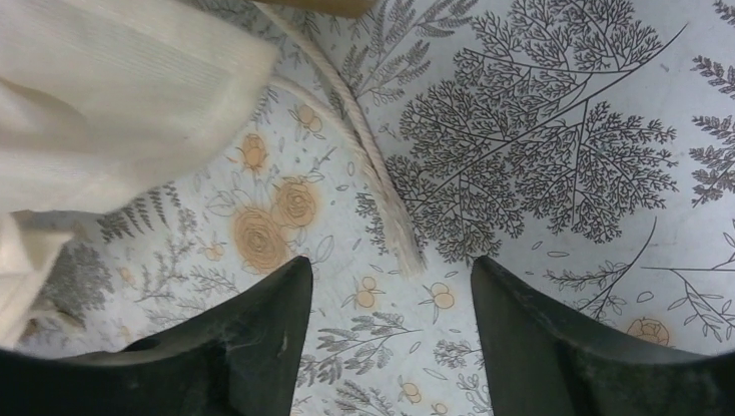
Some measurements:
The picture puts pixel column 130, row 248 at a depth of 34.2 cm.
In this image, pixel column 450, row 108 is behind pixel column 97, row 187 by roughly 7.0 cm.
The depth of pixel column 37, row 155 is 12.3 cm.
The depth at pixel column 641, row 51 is 15.3 cm.
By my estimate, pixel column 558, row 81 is 17.0 cm from the camera.
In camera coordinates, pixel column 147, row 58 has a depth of 12.1 cm.
